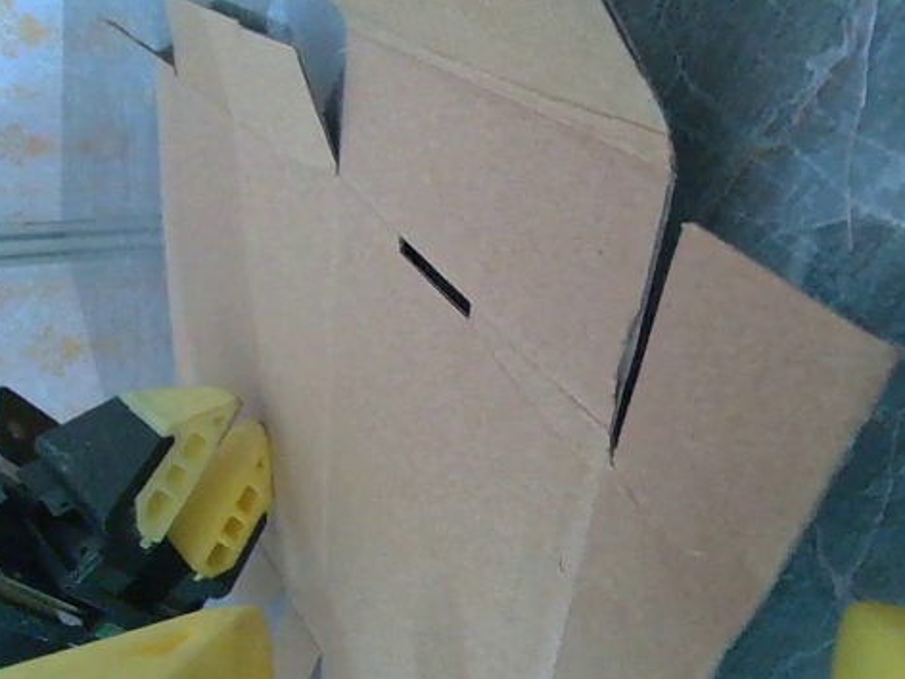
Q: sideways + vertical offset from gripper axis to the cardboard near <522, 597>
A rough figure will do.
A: 6 mm left, then 50 mm down
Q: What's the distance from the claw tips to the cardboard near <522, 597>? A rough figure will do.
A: 77 mm
